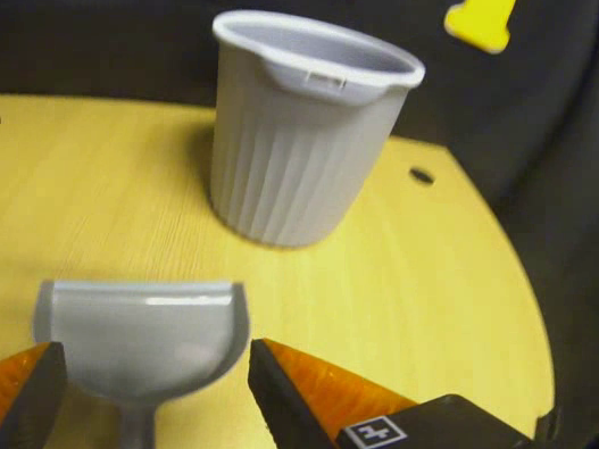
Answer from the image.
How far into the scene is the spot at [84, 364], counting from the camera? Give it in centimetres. Close to 23.8 cm.
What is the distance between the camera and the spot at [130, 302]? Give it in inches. Somewhere near 11.5 in.
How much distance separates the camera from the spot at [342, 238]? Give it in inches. About 17.7 in.
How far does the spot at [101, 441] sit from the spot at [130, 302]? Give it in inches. approx 5.7 in
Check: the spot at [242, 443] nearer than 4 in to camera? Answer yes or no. no
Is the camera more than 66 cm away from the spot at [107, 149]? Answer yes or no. no
